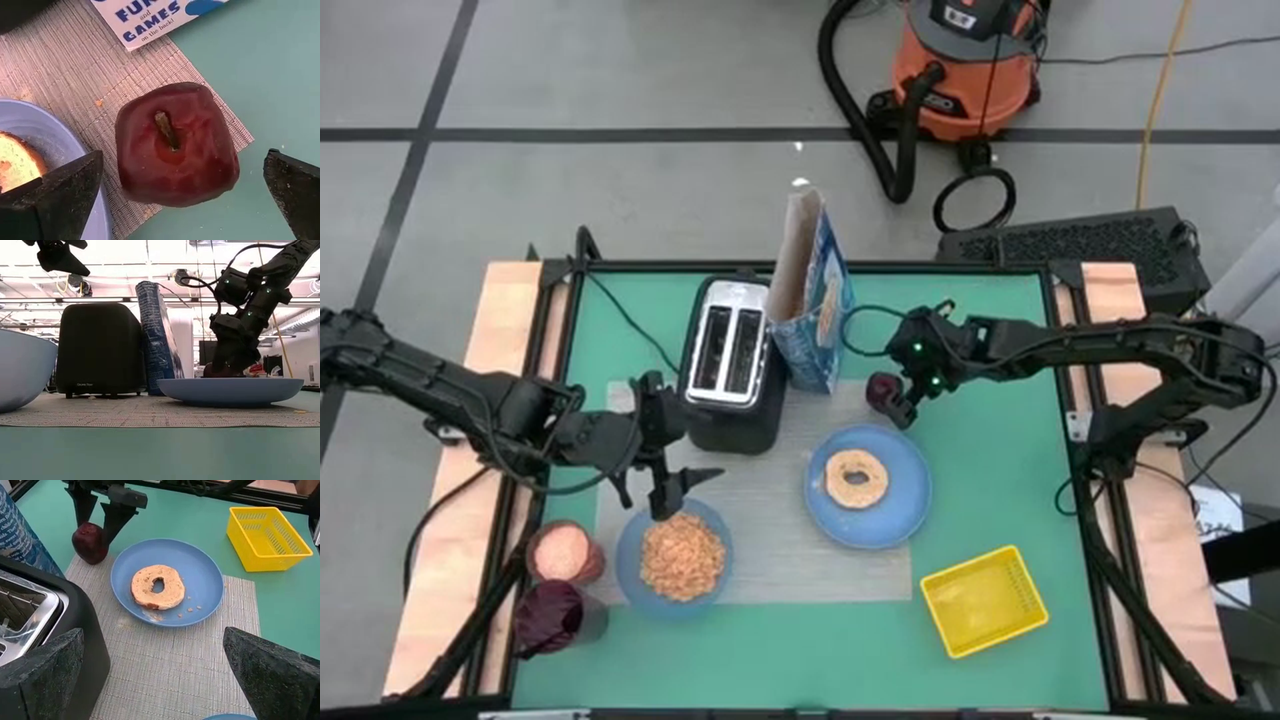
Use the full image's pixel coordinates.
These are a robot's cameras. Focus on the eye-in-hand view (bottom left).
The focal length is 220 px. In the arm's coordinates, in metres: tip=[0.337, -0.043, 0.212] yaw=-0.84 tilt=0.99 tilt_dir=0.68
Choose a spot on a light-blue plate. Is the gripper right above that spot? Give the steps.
Light-blue plate: at (205, 567)
Going straight down, the gripper lands at: (132, 714)
Error right in the picture ≈ 0.133 m
Error up in the picture ≈ 0.247 m
Picture right, in the arm's axes = (cos(yaw), sin(yaw)) = (cos(-0.84), sin(-0.84)) = (0.667, -0.745)
Picture up, in the arm's axes = (-sin(yaw), cos(yaw)) = (0.745, 0.667)
Move = error right × picture right + error up × picture up = 0.133 × (0.667, -0.745) + 0.247 × (0.745, 0.667) = (0.273, 0.066) m
Target = tip + move = (0.337, -0.043) + (0.273, 0.066) = (0.610, 0.023) m
Length of the move = √(0.273² + 0.066²) = 0.281 m
Lined up (within 0.02 m)? 0.281 ≥ 0.02, so no
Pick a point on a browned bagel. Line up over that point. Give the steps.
Browned bagel: at (157, 586)
Going straight down, the gripper lands at: (132, 714)
Error right in the picture ≈ 0.039 m
Error up in the picture ≈ 0.203 m
Picture right, in the arm's axes = (cos(yaw), sin(yaw)) = (cos(-0.84), sin(-0.84)) = (0.667, -0.745)
Picture up, in the arm's axes = (-sin(yaw), cos(yaw)) = (0.745, 0.667)
Move = error right × picture right + error up × picture up = 0.039 × (0.667, -0.745) + 0.203 × (0.745, 0.667) = (0.177, 0.106) m
Target = tip + move = (0.337, -0.043) + (0.177, 0.106) = (0.514, 0.063) m
Length of the move = √(0.177² + 0.106²) = 0.206 m
Lined up before moving (within 0.02 m)? 0.206 ≥ 0.02, so no
